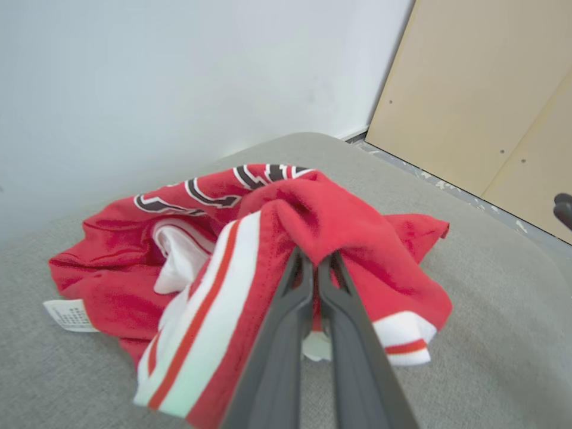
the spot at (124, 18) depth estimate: 34cm.
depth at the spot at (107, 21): 33cm.
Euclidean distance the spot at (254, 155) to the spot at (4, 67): 26cm.
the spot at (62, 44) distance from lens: 31cm.
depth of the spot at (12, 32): 27cm.
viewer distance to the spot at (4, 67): 28cm.
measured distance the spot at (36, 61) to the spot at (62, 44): 3cm.
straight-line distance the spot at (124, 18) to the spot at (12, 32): 11cm.
